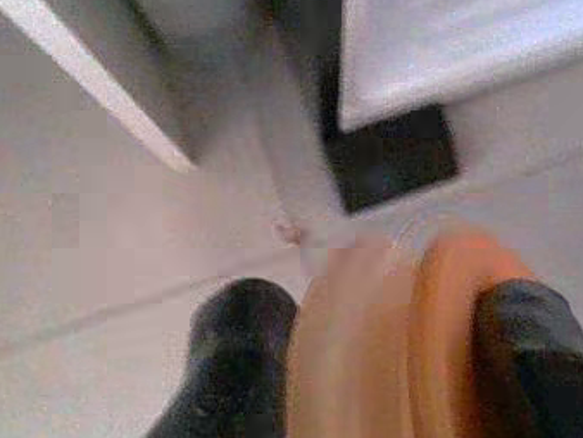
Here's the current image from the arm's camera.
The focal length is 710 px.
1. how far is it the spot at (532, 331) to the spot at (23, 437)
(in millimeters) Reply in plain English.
roughly 677mm
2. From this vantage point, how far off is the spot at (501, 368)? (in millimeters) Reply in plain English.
About 75mm from the camera.
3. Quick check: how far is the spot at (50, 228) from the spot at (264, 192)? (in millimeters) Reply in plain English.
It's about 209mm.
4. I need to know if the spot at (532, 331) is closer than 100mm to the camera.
Yes
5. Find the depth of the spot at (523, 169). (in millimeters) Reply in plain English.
655mm or so.
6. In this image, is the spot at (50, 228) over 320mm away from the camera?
Yes
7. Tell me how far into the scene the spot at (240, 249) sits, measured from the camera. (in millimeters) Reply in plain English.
671mm, roughly.
